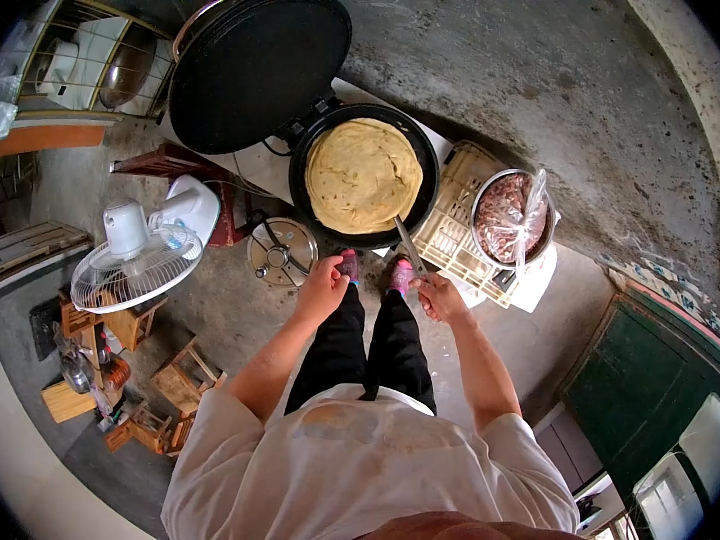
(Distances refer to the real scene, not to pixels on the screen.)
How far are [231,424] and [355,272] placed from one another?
0.899 m

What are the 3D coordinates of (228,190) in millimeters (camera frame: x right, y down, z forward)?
(-442, -270, 828)

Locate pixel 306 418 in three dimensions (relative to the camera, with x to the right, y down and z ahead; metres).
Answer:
(-0.066, 0.184, 0.302)

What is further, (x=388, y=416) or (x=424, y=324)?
(x=424, y=324)

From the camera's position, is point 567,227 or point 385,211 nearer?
point 385,211

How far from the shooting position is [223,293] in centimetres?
124.5

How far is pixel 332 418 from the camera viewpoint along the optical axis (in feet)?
0.997

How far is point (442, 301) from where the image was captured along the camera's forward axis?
19.46 inches

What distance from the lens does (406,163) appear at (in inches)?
21.05

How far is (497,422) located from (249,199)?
108.3 cm

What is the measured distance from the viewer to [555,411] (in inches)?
52.32

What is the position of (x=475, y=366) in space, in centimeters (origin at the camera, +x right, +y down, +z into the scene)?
(19.8, 16.6, 42.4)

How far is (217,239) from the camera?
0.891 m

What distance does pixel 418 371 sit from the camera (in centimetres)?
70.9

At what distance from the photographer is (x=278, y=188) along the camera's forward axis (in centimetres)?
63.0

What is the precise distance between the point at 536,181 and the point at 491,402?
1.453ft

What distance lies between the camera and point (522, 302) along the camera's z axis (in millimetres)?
864

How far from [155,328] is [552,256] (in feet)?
6.677

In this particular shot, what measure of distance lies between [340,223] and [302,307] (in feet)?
0.753

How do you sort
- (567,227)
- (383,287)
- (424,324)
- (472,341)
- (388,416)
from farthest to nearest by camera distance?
(424,324) > (383,287) > (567,227) > (472,341) > (388,416)

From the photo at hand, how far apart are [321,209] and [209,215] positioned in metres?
0.472

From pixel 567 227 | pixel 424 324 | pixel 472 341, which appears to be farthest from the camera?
pixel 424 324

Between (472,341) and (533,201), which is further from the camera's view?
(533,201)
